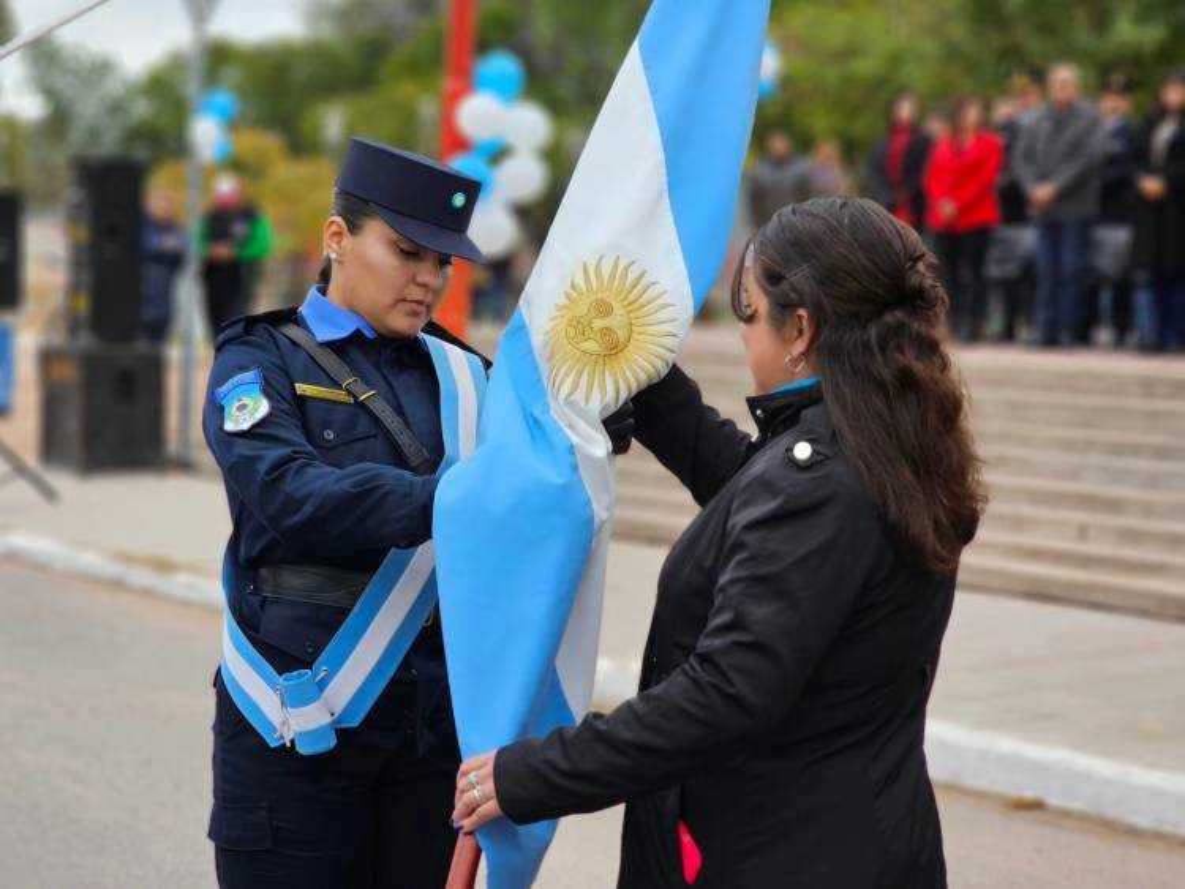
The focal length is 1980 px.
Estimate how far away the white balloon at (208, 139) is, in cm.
1473.4
